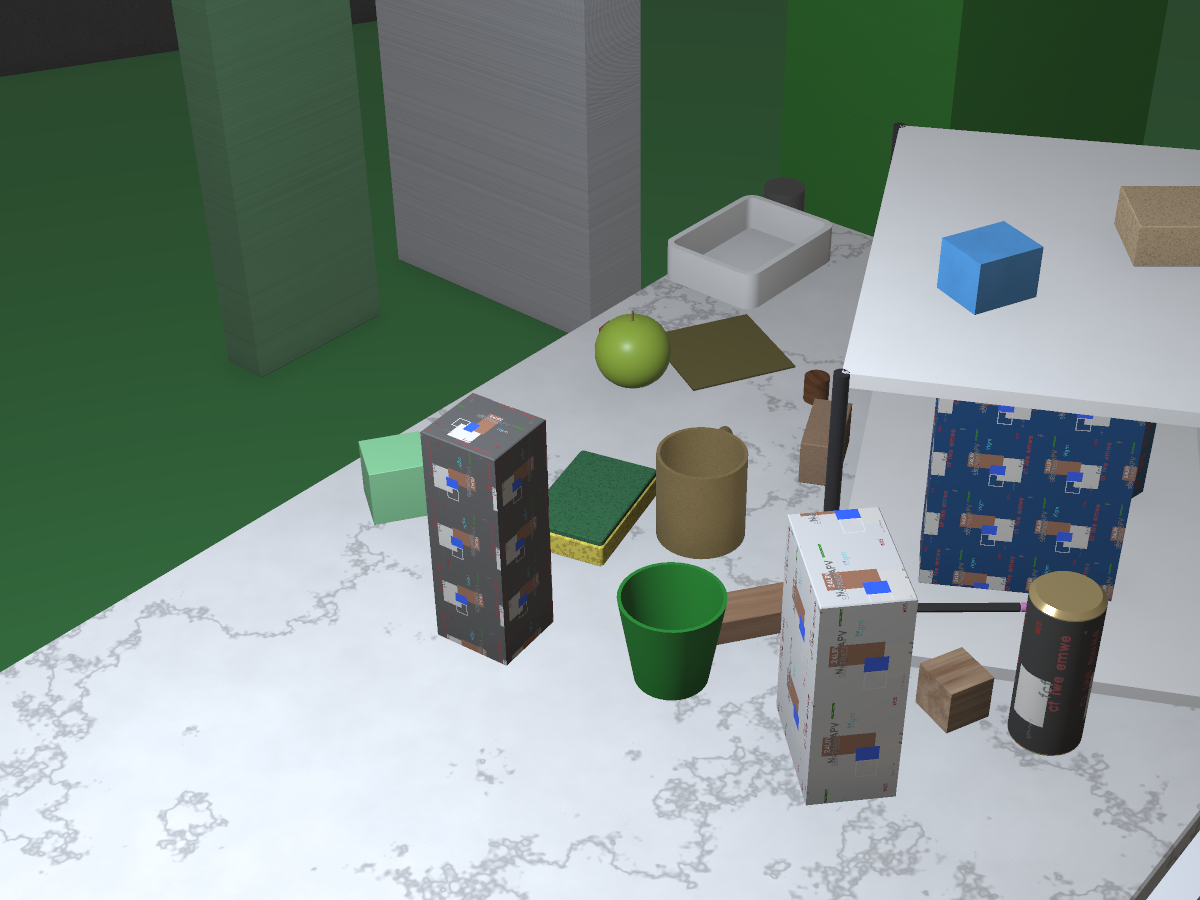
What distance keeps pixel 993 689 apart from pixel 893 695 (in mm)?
177

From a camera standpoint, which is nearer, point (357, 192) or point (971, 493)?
point (971, 493)

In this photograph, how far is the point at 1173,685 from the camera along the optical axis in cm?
130.0

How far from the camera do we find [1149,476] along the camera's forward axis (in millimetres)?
1518

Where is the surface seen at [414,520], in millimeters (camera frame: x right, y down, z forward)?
(-159, 61, 1501)

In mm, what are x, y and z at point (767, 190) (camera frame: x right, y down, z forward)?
(183, -284, 1911)

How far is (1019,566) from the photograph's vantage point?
1376mm

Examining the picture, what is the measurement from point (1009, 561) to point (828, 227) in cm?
57.8

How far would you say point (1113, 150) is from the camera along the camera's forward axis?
4.896 feet

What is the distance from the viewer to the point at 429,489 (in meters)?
1.293

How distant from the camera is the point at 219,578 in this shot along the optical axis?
143.9 centimetres

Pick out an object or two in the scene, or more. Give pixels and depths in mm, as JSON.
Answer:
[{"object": "can", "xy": [1056, 662], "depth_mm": 1203}]

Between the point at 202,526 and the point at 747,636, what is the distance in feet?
4.463

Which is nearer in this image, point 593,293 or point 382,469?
point 382,469

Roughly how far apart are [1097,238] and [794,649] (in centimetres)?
42.1

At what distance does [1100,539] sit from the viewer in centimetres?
134.8

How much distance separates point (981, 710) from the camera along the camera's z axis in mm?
1283
